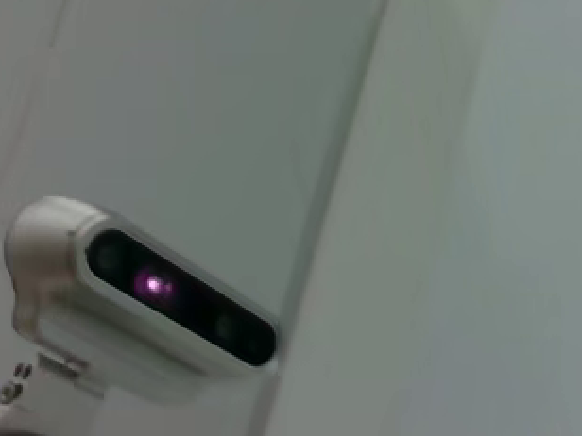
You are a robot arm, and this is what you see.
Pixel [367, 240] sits 1217 millimetres from the camera.
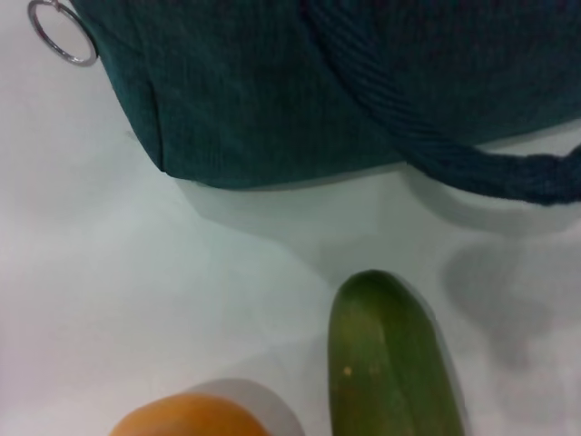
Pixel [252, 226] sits 246 millimetres from the camera.
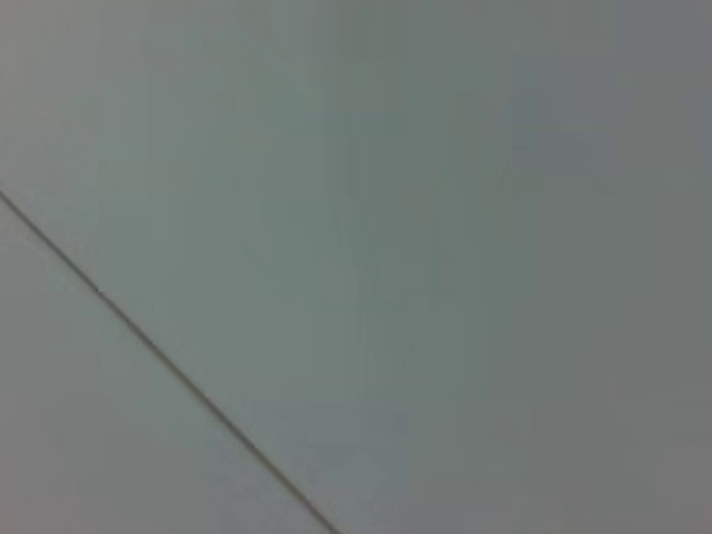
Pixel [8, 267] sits 544 millimetres from the camera.
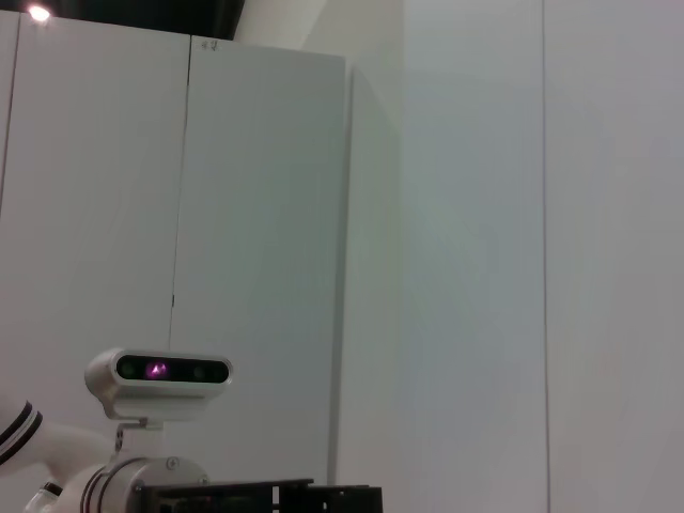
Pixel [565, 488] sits 642 millimetres from the camera.
